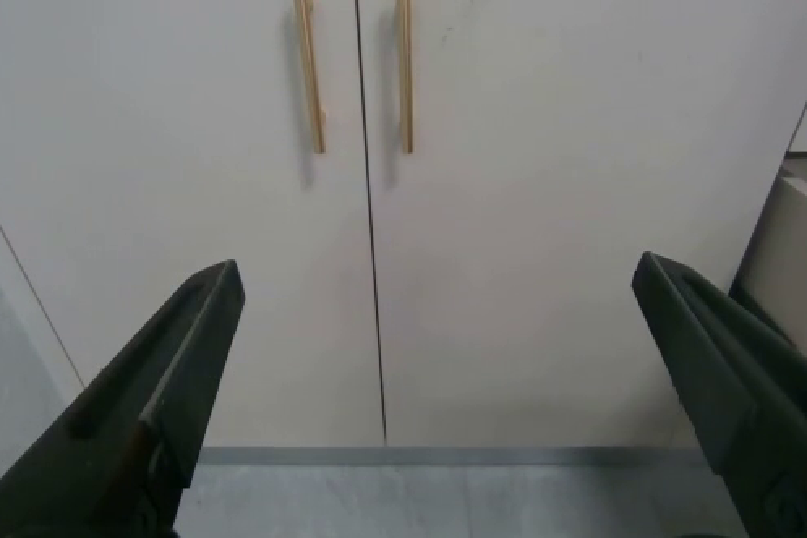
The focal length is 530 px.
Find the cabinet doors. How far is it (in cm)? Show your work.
Location: (533, 243)
Edges: (375, 223), (754, 223)
Apparent size = 754 - 375 = 379 px
Actual size: about 40.1 cm
Depth = focal length * actual size / apparent size = 530 * 40.1 / 379 = 56.1 cm
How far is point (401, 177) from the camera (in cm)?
52.3
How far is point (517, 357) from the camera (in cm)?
67.2
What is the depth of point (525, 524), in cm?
79.9
